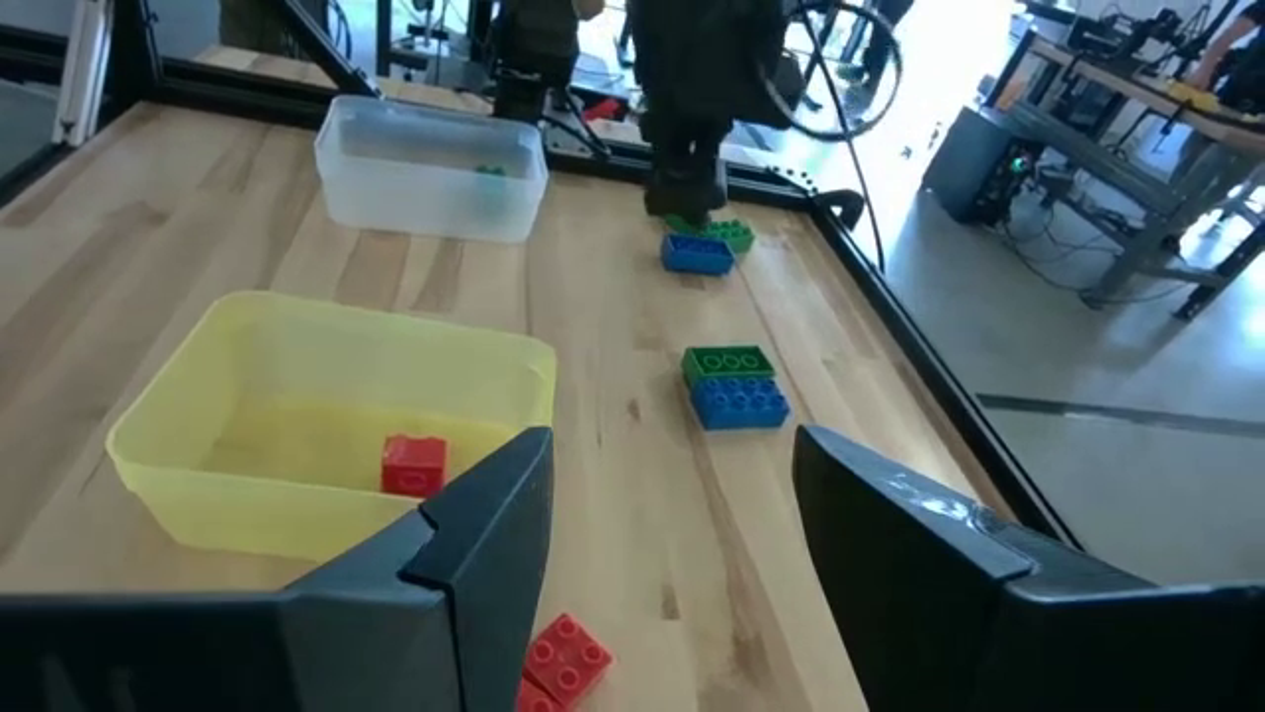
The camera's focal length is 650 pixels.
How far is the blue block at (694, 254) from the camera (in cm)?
61.6
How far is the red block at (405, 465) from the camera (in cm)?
32.5
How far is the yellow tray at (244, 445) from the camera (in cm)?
34.4
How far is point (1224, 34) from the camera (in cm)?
282.6
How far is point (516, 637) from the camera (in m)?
0.081
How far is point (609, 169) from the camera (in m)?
0.730
